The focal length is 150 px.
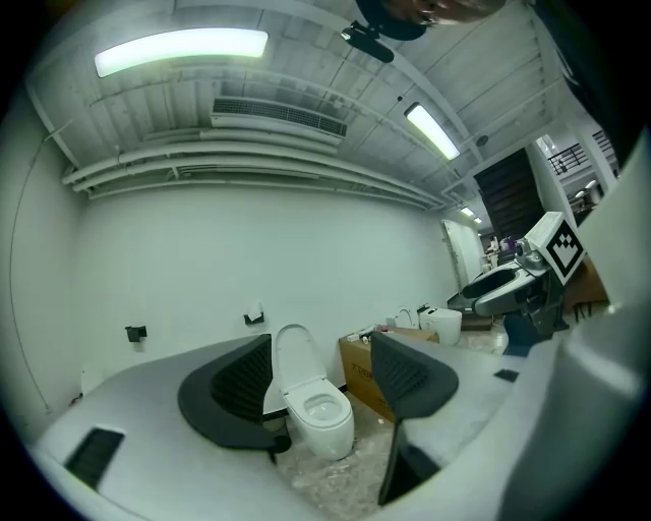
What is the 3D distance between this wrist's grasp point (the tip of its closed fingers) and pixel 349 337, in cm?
158.0

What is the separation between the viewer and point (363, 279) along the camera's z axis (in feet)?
6.366

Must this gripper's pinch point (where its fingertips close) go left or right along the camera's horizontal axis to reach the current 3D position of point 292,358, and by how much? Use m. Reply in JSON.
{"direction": "left", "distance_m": 0.280}

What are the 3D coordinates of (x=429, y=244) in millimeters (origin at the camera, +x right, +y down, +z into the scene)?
(2321, -355, 3006)

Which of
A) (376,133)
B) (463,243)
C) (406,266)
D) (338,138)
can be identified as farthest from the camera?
(463,243)

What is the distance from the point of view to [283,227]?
164.3 cm

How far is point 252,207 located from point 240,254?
557 millimetres

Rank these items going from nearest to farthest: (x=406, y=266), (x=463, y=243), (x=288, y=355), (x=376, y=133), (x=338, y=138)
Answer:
1. (x=288, y=355)
2. (x=338, y=138)
3. (x=376, y=133)
4. (x=406, y=266)
5. (x=463, y=243)

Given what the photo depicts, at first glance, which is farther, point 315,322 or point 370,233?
point 370,233

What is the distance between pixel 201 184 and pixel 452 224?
6.024 meters

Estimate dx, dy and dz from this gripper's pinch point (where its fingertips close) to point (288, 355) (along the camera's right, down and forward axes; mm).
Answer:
(-312, 741, 1035)

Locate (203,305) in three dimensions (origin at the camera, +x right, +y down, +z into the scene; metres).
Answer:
(-1.077, 0.403, 1.134)

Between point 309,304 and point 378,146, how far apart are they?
7.555 ft

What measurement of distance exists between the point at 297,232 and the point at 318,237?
262 millimetres

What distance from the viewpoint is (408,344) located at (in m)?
0.063

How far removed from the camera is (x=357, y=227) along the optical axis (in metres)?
2.122

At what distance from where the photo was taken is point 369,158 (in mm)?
2067

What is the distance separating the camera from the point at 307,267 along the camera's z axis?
5.428 feet

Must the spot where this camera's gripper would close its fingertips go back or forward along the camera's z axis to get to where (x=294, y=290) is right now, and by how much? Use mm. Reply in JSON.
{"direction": "forward", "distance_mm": 1422}

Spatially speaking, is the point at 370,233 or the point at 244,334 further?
the point at 370,233

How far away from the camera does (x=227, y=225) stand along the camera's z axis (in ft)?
4.540

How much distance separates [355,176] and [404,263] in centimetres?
158.3

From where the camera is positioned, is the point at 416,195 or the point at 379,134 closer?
the point at 379,134

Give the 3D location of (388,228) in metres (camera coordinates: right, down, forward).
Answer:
(1.059, -0.542, 2.436)

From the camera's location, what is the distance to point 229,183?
4.852ft

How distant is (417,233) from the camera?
2.859 metres

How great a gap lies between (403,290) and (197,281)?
2.638 m
